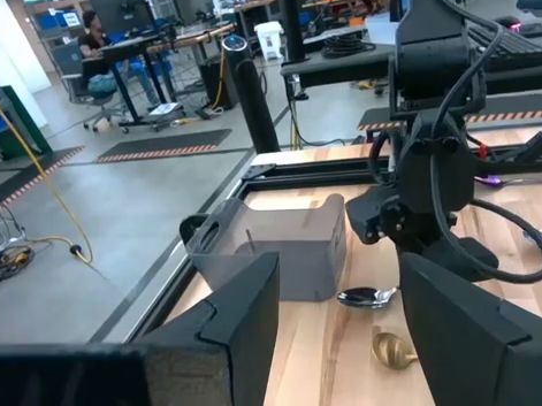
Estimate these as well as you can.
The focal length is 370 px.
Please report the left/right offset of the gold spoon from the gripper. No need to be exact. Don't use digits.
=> Right eight centimetres.
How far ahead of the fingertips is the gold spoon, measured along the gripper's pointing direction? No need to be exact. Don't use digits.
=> Twenty-one centimetres.
